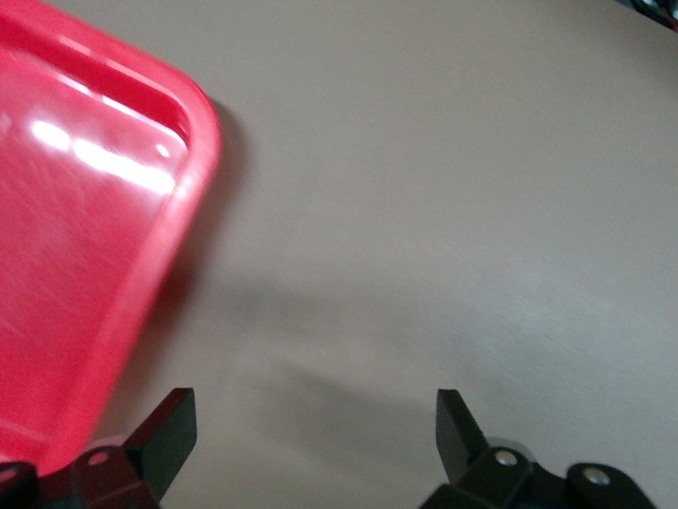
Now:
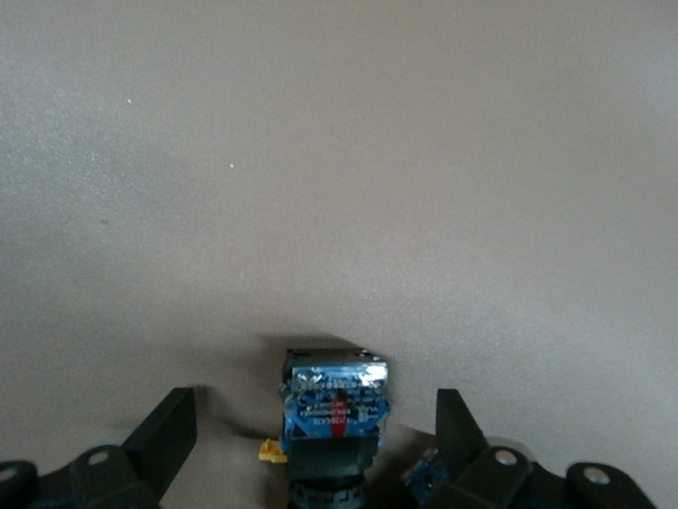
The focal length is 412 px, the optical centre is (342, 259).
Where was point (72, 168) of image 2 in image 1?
[420, 387]
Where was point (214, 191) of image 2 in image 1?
[500, 393]
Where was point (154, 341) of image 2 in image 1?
hidden
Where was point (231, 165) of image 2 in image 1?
[509, 376]
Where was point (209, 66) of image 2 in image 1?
[495, 315]
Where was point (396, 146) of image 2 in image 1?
[613, 353]
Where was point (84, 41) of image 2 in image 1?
[424, 310]
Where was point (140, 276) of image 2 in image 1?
hidden
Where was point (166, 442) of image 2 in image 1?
on the gripper
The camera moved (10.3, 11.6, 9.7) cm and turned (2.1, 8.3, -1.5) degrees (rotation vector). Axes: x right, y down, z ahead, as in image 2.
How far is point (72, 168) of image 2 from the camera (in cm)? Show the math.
In image 1: (420, 387)
Lens distortion: small
Without the rotation = (420, 387) rotated by (-2.1, -8.3, 1.5) degrees = (356, 403)
Disparity in x = 356 - 72 = 284 px
Pixels from centre = 356 - 342 = 14 px
Depth = (focal length * move right - pixels from centre * move ahead) / disparity = (412 * 10.3 - 14 * 9.7) / 284 = (4243.6 - 135.8) / 284 = 4107.8 / 284 = 14.5 cm
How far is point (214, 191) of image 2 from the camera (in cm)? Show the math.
In image 1: (500, 393)
Lens distortion: small
Without the rotation = (500, 393) rotated by (-2.1, -8.3, 1.5) degrees = (433, 407)
Disparity in x = 433 - 214 = 219 px
Pixels from centre = 433 - 342 = 91 px
Depth = (focal length * move right - pixels from centre * move ahead) / disparity = (412 * 10.3 - 91 * 9.7) / 219 = (4243.6 - 882.7) / 219 = 3360.9 / 219 = 15.3 cm
